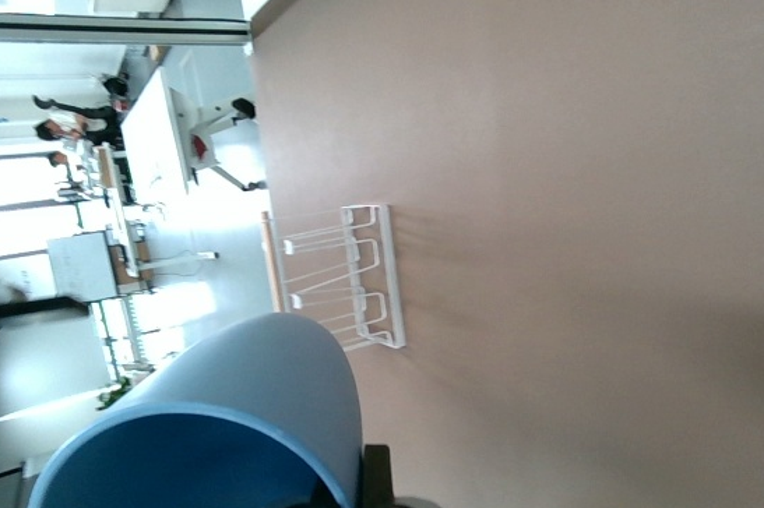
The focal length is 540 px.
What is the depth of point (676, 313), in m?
0.459
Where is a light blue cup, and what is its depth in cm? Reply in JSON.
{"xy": [232, 433], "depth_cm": 20.5}
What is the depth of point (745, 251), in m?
0.401
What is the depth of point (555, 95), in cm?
52.1
